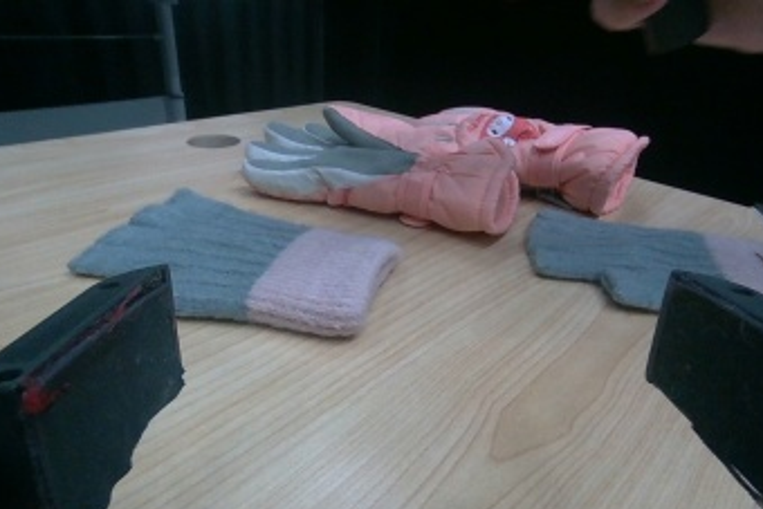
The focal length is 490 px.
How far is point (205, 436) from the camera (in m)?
0.164
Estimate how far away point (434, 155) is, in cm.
32.6
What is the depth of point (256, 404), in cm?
17.8
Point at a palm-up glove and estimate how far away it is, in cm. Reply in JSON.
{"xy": [456, 189], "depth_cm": 28.9}
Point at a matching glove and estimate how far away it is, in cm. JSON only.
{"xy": [270, 272], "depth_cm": 23.3}
